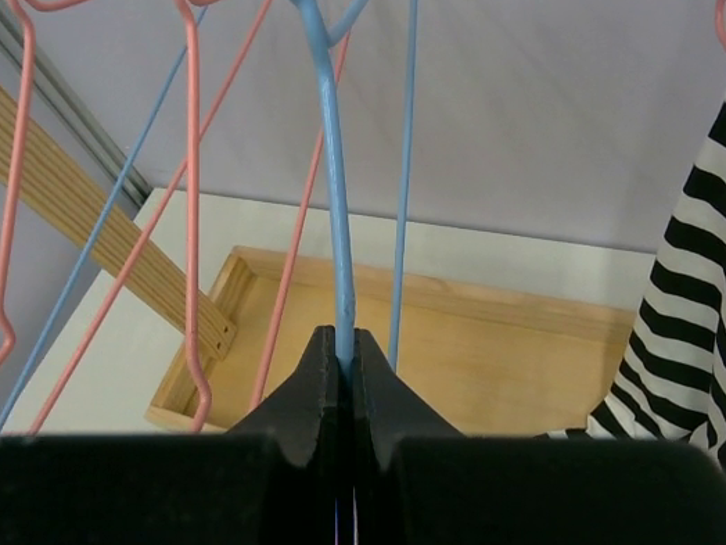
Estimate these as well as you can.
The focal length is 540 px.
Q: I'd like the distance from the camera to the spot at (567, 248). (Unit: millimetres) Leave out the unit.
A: 652
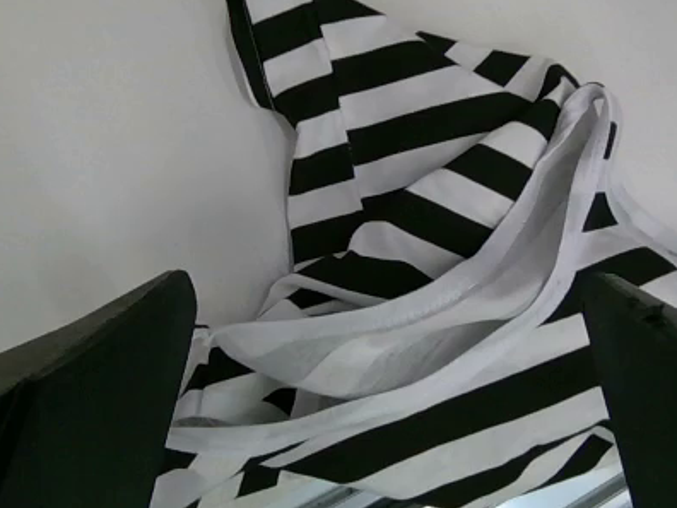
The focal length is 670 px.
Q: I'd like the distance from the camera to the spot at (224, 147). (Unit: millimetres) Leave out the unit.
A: 359
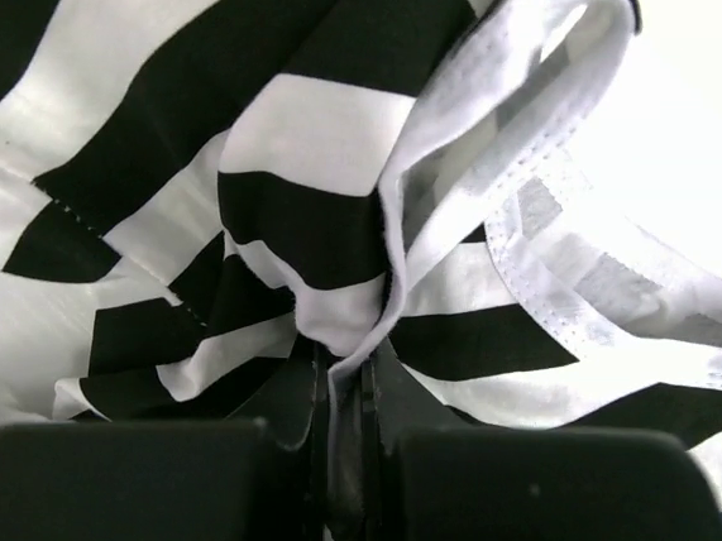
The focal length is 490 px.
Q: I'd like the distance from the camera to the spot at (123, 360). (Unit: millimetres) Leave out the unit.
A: 151
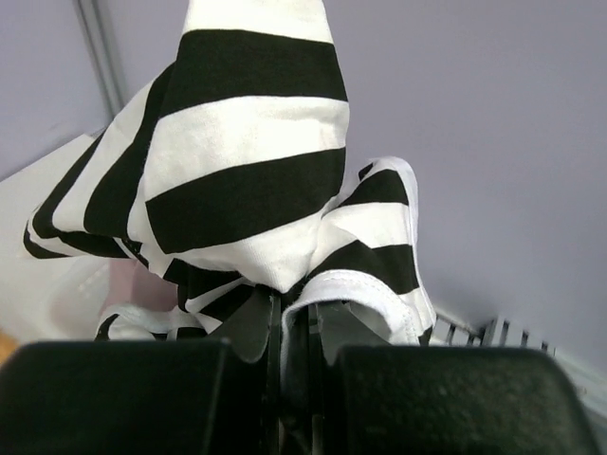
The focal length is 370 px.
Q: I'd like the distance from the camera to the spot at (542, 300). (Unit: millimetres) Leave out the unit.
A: 491
